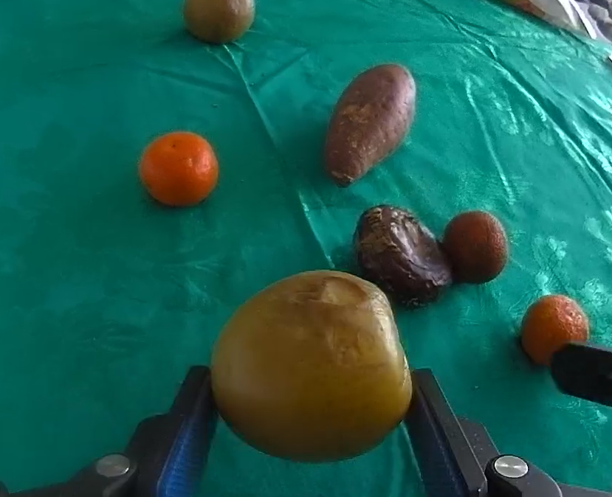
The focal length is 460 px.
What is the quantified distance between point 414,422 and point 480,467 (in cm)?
2.8

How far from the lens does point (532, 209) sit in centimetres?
24.1

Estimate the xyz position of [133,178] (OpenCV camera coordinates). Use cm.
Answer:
(-8.0, -3.3, 20.0)

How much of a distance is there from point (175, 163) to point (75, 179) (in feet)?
0.185

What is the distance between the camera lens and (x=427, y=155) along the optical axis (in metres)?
0.249

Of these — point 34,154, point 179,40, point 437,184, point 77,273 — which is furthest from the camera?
point 179,40

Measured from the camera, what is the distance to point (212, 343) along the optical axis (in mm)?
160

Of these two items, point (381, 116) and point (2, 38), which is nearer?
point (381, 116)

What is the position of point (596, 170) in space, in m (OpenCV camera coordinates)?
(0.217, -0.060, 0.288)

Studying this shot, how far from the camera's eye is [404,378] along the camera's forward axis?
100 mm

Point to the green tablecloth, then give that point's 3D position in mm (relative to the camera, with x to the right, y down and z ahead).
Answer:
(56, 333), at (-93, 31, 149)

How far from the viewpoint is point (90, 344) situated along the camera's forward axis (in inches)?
5.89

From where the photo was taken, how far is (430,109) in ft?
0.922

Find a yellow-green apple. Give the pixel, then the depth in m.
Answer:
(310, 363), 0.092 m

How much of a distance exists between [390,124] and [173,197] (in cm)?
10.7

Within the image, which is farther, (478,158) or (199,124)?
(478,158)

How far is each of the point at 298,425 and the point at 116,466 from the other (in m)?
0.038

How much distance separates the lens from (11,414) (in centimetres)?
12.7

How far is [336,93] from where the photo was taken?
0.269m
